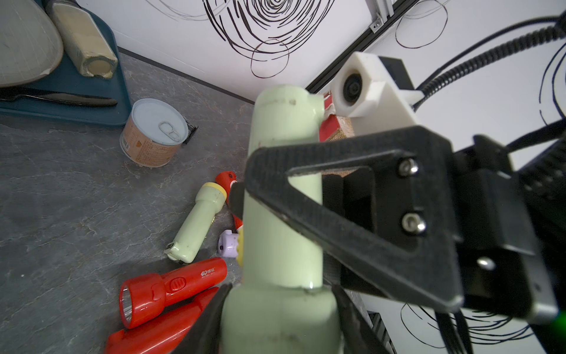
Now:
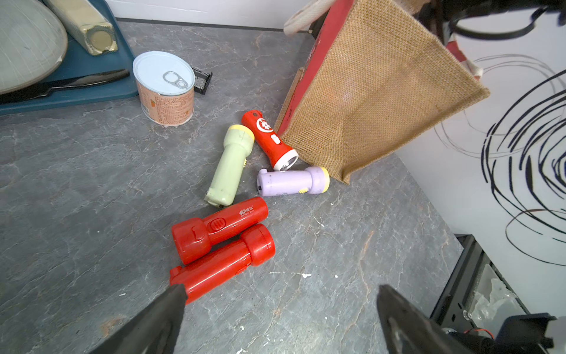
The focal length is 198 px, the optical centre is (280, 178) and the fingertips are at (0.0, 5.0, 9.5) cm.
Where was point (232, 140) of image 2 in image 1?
[207, 197]
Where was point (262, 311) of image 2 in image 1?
out of view
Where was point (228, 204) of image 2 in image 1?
[189, 262]
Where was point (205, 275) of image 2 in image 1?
[150, 342]
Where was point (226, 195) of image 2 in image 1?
[189, 252]
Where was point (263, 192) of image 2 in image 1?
[224, 253]
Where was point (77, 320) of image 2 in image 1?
out of view
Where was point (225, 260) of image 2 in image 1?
[176, 325]
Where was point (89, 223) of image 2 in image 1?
[13, 262]
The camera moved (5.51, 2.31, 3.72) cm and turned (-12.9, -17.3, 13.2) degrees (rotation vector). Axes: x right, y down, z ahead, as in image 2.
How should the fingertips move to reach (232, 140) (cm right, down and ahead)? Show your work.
In image 1: (207, 197)
Lens distortion: small
Without the rotation = (207, 197) rotated by (12.9, 17.3, -13.2) degrees = (270, 161)
Shift in x = 270 - 232 = 38 px
Pixels from centre = 270 - 280 = -10 px
Depth = (focal length × move right - pixels from centre × move ahead) / shift = (198 × 5.51 - (-10) × 3.72) / 38 = (1090.98 - (-37.2)) / 38 = 1128.18 / 38 = 29.7 cm
Right of the camera ≈ -7.3 cm
Down from the camera ≈ -5.4 cm
From the fingertips = (right, down, depth) - fingertips = (-7.3, -5.4, 29.7) - (0.0, 5.0, 9.5) = (-7.3, -10.4, 20.2) cm
If I closed now, would that point be between the fingertips? no
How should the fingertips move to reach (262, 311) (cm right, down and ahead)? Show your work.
In image 1: out of view, so can't triangulate
Depth by eye ≈ 25.7 cm
Right of the camera ≈ -2.4 cm
Down from the camera ≈ 16.1 cm
From the fingertips = (right, down, depth) - fingertips = (-2.4, 16.1, 25.7) - (0.0, 5.0, 9.5) = (-2.4, 11.1, 16.2) cm
If I closed now, would that point be between the fingertips? no
